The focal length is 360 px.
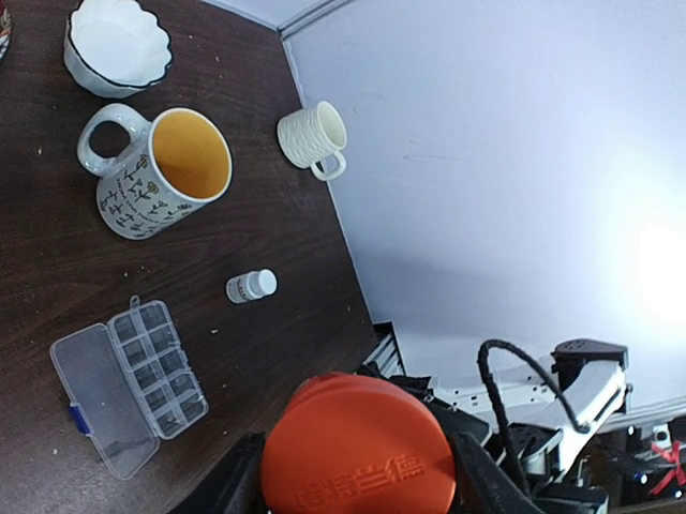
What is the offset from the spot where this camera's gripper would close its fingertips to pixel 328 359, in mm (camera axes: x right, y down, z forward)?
(-40, 95, 478)

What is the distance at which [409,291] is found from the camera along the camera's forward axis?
2.455ft

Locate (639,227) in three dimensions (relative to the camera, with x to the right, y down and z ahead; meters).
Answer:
(0.526, -0.074, 0.516)

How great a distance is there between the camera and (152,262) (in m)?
0.339

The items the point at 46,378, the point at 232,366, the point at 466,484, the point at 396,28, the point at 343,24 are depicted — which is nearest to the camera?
the point at 466,484

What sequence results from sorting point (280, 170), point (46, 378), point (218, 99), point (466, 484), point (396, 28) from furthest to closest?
1. point (396, 28)
2. point (280, 170)
3. point (218, 99)
4. point (46, 378)
5. point (466, 484)

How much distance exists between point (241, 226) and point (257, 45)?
0.386 meters

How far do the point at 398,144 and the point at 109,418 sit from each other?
0.650m

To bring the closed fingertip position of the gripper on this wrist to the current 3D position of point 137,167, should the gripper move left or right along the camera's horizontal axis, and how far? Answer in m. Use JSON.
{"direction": "left", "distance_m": 0.169}

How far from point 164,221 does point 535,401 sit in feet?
1.683

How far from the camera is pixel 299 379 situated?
50.1cm

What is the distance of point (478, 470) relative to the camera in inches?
2.81

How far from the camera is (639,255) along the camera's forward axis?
1.725 ft

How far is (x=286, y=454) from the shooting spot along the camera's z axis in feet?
0.263

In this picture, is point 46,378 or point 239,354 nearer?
point 46,378

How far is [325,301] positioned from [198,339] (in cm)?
26.5

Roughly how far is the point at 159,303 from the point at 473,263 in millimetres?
555

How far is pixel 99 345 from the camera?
26.4 cm

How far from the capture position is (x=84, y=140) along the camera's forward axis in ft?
0.788

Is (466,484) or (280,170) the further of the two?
(280,170)

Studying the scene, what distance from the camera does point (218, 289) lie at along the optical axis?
0.412 m

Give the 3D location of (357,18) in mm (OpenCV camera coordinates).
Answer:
(10, -533, 646)

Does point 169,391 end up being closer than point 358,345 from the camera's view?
Yes

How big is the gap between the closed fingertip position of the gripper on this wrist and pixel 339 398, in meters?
0.024

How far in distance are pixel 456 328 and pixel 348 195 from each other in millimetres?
359

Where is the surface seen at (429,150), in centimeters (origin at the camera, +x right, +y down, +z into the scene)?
(14.8, -22.7, 66.1)

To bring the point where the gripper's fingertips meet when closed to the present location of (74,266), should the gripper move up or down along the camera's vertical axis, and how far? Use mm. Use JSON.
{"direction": "up", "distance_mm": 55}
